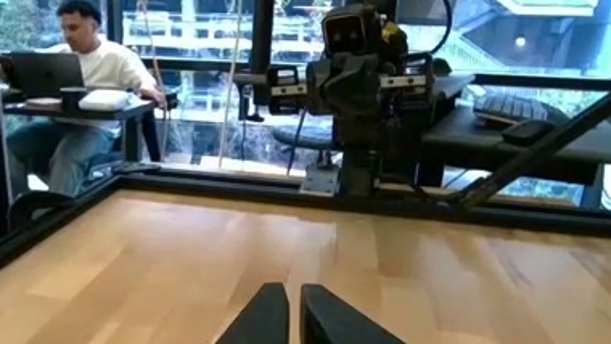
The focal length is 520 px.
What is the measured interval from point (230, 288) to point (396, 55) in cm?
32.0

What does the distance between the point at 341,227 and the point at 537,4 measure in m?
2.815

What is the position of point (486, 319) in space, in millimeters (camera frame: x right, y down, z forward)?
(162, 134, 489)

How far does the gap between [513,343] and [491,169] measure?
60.3cm

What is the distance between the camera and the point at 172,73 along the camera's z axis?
3.181 m

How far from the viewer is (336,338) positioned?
7.8 centimetres

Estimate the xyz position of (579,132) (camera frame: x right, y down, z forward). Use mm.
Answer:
(339, -47, 711)

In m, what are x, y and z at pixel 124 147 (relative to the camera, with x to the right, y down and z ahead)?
(-0.873, -0.123, 2.435)

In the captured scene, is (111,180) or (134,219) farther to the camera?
(111,180)

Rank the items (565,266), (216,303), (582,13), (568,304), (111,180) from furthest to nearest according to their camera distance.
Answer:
(582,13) > (111,180) > (565,266) > (568,304) > (216,303)

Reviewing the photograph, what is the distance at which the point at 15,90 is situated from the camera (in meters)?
2.132

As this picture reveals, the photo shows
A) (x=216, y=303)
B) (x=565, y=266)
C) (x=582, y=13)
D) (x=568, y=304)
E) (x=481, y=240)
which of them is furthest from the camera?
(x=582, y=13)

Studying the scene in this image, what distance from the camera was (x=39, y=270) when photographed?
49.7cm

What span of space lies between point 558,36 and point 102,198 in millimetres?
3002

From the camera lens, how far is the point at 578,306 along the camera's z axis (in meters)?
0.532

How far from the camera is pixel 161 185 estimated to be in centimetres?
78.2

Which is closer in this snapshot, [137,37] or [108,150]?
[108,150]

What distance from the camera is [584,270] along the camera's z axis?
61.9 cm

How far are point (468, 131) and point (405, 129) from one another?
0.128 m

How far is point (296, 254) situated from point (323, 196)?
0.583ft

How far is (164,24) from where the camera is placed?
3.113 m

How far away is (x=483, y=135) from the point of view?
1060 millimetres

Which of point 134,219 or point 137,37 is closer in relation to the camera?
point 134,219
